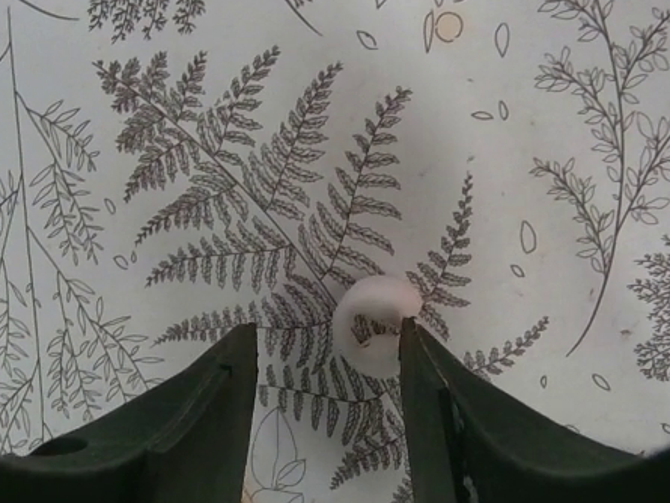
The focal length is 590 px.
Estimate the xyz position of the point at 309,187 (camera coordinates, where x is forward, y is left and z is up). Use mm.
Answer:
(164, 7, 18)

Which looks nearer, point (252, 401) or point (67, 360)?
point (252, 401)

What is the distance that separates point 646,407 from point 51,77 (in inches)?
7.52

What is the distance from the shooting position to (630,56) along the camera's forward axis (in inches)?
5.84

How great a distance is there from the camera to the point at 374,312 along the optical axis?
163 mm

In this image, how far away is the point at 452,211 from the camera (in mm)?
159

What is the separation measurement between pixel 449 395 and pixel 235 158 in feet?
0.324

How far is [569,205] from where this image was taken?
0.154 meters

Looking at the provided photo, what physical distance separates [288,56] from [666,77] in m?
0.097

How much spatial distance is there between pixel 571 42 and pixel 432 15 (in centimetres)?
3.6

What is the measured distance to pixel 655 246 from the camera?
0.497ft

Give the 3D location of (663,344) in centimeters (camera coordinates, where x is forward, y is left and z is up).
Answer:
(15.4, -8.6, -2.4)

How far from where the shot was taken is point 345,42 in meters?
0.159

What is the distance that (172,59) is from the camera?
0.548 ft

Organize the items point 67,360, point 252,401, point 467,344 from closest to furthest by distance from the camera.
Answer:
point 252,401
point 467,344
point 67,360

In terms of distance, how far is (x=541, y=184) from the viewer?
155mm

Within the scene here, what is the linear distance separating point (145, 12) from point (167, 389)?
11.6 cm

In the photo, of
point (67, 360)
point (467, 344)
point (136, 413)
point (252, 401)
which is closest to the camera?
point (136, 413)

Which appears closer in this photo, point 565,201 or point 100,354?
point 565,201

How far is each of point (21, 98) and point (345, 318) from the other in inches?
4.58

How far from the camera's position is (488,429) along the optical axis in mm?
80

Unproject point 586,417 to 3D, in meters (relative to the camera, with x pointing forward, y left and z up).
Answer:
(0.159, -0.068, -0.045)
